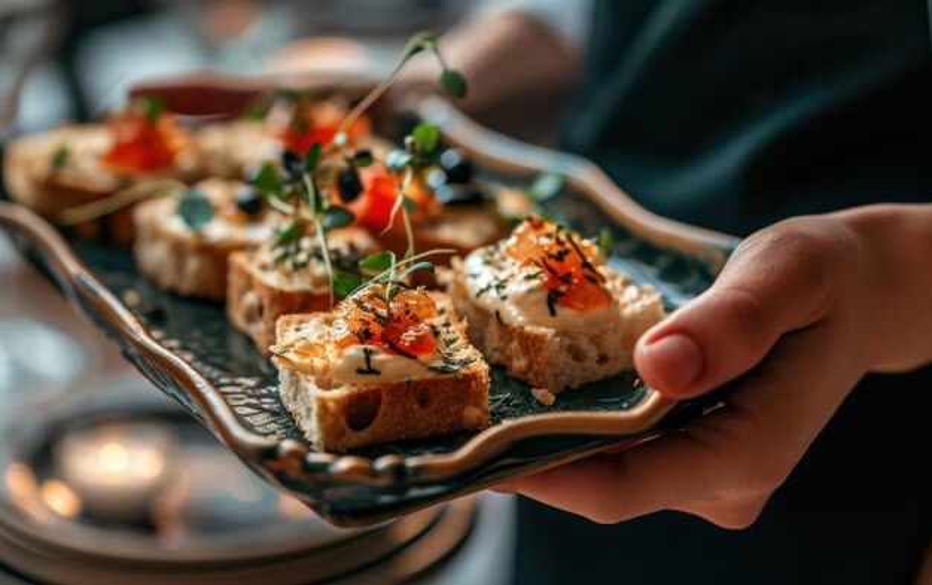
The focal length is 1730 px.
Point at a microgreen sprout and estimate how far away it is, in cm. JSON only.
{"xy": [410, 51], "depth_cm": 51.9}
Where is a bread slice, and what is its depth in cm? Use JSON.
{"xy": [553, 341], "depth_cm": 47.8}
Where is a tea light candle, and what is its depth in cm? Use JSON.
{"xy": [116, 465], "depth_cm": 63.7}
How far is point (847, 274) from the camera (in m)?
0.463
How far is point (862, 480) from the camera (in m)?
0.563
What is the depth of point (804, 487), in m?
0.569
